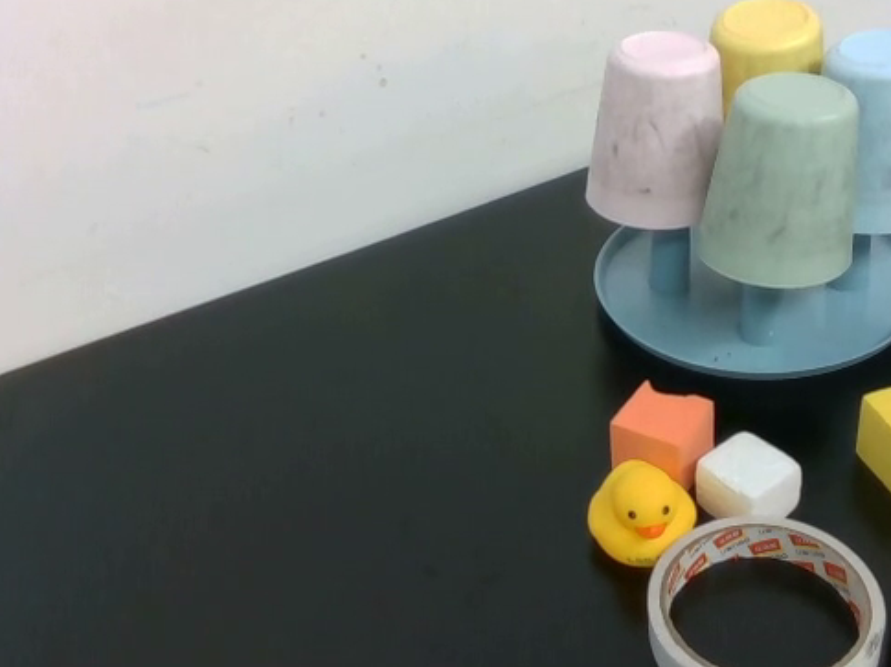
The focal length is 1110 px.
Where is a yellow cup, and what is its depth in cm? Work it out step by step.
Position in the image: (770, 33)
Opposite edges: (722, 63), (818, 18)
Apparent size = √((818 - 722)² + (63 - 18)²) = 106 px
Actual size ≈ 6.1 cm
Distance from the camera = focal length · actual size / apparent size = 1110 · 6.1 / 106 = 63.9 cm
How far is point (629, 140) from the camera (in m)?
0.597
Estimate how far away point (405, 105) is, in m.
0.722
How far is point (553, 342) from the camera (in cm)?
63.2
